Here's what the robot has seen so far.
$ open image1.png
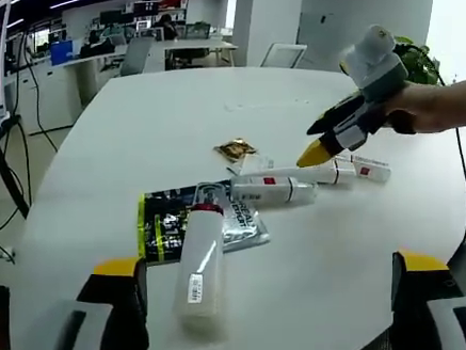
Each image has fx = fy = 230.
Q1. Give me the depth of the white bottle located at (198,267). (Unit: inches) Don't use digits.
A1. eight inches

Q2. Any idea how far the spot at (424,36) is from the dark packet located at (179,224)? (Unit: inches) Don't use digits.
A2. one hundred twelve inches

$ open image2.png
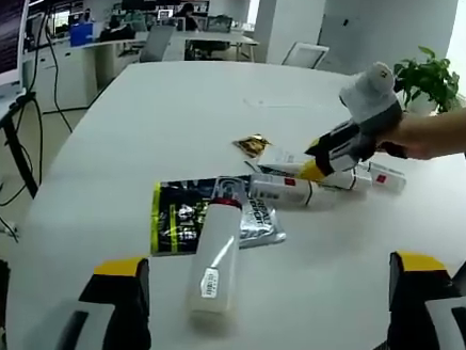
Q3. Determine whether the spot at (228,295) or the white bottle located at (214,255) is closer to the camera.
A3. the spot at (228,295)

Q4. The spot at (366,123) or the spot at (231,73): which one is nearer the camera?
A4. the spot at (366,123)

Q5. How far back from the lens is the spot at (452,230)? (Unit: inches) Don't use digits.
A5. ten inches

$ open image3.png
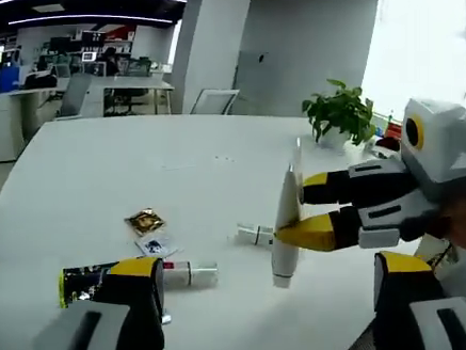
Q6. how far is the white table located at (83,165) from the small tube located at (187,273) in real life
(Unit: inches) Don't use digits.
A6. nineteen inches

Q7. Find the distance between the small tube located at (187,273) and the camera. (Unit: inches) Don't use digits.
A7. eleven inches

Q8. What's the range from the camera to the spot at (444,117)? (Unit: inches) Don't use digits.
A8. four inches

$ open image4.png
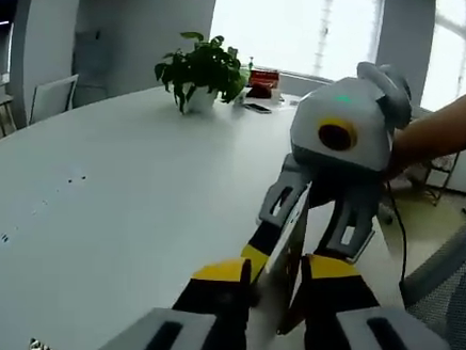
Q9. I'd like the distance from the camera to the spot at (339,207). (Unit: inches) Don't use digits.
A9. six inches

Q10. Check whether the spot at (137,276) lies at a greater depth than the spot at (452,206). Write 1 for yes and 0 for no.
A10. 0

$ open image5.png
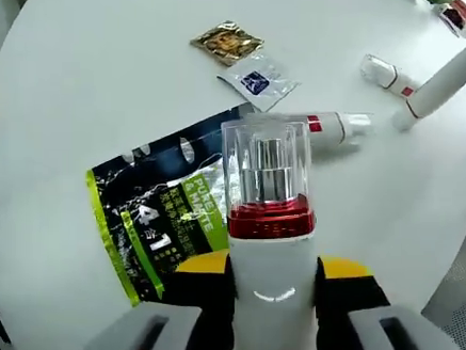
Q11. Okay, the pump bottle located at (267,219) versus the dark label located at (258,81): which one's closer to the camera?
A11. the pump bottle

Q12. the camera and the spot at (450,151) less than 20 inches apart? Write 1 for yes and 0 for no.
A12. 1

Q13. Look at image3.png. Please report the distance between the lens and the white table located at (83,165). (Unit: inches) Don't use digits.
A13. twenty-two inches

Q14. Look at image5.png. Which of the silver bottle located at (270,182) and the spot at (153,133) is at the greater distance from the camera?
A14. the spot at (153,133)

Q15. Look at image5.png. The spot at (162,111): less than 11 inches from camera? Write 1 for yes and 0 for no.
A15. 1

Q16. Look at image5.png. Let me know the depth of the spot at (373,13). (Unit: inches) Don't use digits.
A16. thirteen inches

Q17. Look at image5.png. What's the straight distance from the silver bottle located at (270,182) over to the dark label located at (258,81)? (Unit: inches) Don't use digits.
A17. six inches

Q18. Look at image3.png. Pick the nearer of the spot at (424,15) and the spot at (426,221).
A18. the spot at (426,221)

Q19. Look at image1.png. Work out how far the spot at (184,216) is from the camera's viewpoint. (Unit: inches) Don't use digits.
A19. eleven inches

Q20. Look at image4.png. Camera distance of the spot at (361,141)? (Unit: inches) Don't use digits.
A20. five inches

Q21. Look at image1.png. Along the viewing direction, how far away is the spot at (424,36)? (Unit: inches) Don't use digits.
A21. fifty-five inches

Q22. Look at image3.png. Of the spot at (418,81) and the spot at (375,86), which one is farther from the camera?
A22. the spot at (375,86)

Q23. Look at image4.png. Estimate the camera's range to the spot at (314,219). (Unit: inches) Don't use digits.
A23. fifteen inches

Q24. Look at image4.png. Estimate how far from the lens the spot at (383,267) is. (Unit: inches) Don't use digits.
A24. eleven inches

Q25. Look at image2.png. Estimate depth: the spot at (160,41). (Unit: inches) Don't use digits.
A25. sixty-eight inches

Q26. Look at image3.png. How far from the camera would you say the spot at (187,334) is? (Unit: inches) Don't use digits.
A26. nine inches

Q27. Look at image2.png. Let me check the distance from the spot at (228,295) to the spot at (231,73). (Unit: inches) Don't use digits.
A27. thirty-four inches

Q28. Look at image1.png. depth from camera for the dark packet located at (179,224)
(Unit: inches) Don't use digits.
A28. eleven inches

